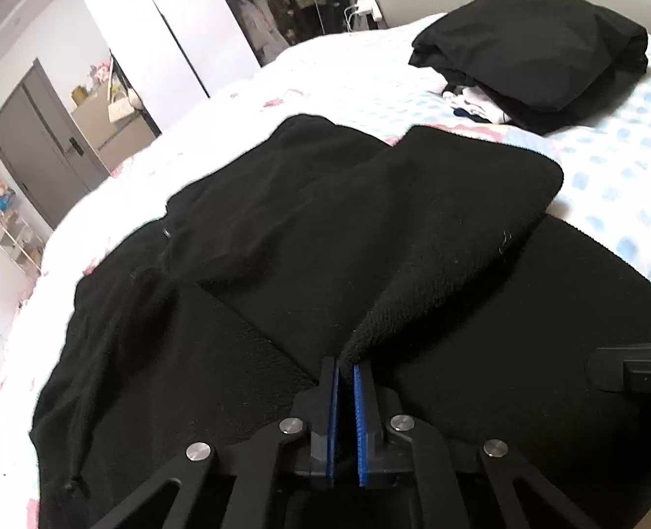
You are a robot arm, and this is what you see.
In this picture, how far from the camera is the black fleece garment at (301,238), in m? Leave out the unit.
0.210
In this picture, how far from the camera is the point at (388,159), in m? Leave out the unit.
0.233
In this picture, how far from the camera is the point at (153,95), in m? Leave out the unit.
1.470
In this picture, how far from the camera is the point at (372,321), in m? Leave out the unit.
0.131
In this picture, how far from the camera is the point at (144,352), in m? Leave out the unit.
0.182
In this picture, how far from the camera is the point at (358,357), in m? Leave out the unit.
0.121
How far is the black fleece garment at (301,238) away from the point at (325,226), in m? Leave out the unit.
0.019
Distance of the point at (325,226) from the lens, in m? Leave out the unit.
0.207
